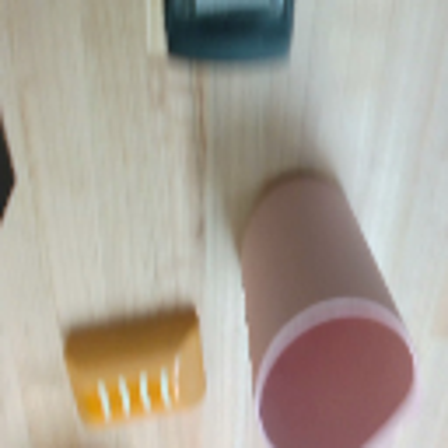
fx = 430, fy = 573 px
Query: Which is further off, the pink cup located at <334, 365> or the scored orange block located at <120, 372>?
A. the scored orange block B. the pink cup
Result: A.
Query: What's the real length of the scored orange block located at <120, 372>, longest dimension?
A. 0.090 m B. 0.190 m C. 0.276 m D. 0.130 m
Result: A.
